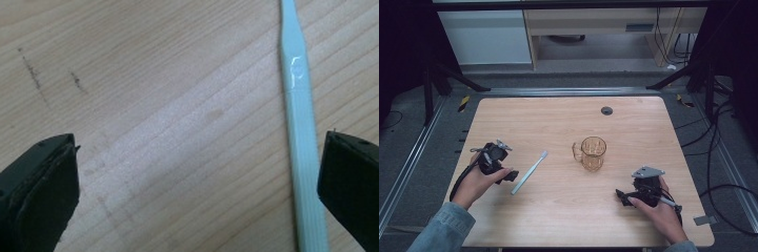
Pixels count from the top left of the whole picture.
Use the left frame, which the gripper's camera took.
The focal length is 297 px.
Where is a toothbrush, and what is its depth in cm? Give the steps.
Position in the image: (300, 124)
Edge pixels: (287, 119), (314, 117)
Size in pixels = √((314 - 287)² + (119 - 117)²) = 27 px
Physical size ≈ 1.3 cm
Depth = focal length · physical size / size in pixels = 297 · 1.3 / 27 = 14.3 cm
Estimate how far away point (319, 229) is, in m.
0.14
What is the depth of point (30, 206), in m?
0.07
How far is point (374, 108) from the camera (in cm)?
14.6
